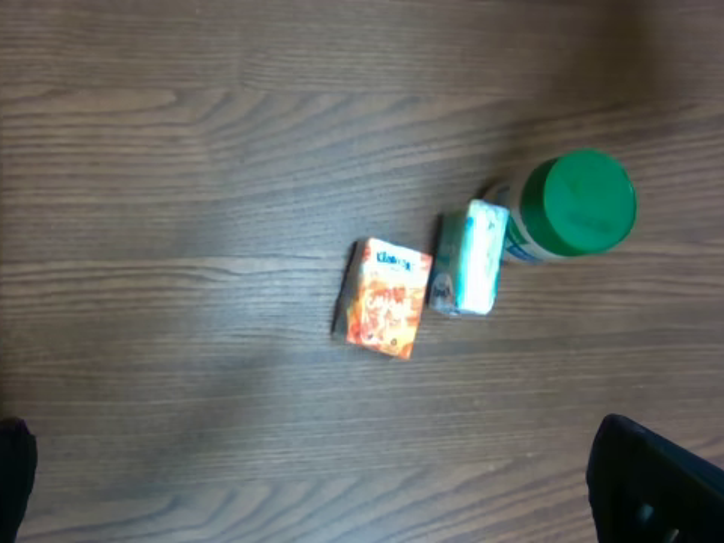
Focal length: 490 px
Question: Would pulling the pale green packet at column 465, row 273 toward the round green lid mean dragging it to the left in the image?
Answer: no

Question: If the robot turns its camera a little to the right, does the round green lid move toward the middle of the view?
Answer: yes

